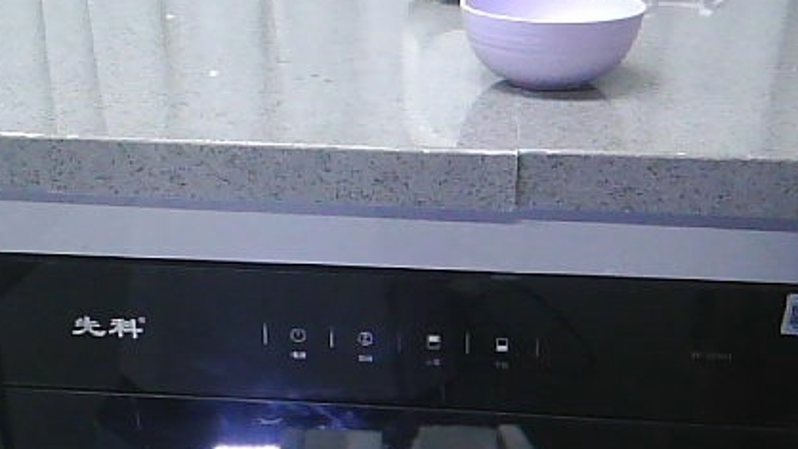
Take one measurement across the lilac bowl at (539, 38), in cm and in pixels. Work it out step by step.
True span ≈ 11.7 cm
Endpoints: (468, 38), (634, 38)
Span in pixels = 634 - 468 = 166 px
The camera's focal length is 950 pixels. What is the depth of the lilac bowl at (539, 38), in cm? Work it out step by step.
Depth = focal length · true span / span in pixels = 950 · 11.7 / 166 = 67.0 cm
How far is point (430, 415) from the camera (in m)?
0.679
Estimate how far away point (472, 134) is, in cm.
60.2
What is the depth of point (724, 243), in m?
0.600
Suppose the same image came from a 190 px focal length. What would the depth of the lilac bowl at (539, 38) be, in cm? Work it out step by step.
Depth = focal length · true span / span in pixels = 190 · 11.7 / 166 = 13.4 cm
